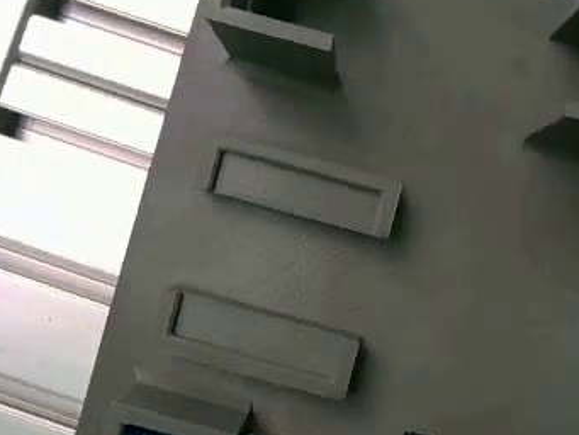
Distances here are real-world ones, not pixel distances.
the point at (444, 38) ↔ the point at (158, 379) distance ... 13 cm
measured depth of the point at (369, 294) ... 20 cm
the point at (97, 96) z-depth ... 22 cm
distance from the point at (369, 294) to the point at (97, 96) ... 11 cm
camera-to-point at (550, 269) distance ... 20 cm
